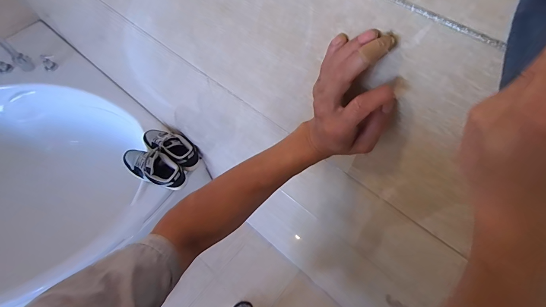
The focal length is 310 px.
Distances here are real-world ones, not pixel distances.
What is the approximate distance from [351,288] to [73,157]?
1.665m

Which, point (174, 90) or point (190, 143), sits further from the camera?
point (174, 90)

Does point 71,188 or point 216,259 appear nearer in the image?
point 216,259

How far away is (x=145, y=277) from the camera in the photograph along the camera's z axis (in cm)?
34.0

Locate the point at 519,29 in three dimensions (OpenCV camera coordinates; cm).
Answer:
(15.4, -7.8, 19.2)

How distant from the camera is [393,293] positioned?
139.1 centimetres

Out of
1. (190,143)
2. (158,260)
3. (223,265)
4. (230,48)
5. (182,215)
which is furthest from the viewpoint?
(223,265)

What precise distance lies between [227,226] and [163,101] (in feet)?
4.797

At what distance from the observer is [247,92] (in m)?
0.553

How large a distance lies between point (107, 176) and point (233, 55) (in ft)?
5.669

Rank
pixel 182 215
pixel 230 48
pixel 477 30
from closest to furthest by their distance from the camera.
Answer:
pixel 477 30 < pixel 182 215 < pixel 230 48

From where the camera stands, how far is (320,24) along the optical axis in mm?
313

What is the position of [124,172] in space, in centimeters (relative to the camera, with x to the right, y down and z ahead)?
(-94.7, 12.0, 195.1)

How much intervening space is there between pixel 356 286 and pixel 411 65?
55.16 inches

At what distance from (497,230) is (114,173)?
6.703 feet

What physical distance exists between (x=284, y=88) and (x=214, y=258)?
4.381ft

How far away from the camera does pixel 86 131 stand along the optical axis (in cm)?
170.8

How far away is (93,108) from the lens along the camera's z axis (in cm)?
162.5

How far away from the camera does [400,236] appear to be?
57.34 inches

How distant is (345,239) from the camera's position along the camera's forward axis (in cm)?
153.4

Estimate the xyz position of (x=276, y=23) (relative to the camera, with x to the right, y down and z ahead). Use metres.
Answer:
(0.004, -0.152, 0.360)

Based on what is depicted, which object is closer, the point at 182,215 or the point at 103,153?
the point at 182,215

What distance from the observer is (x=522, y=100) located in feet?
0.552
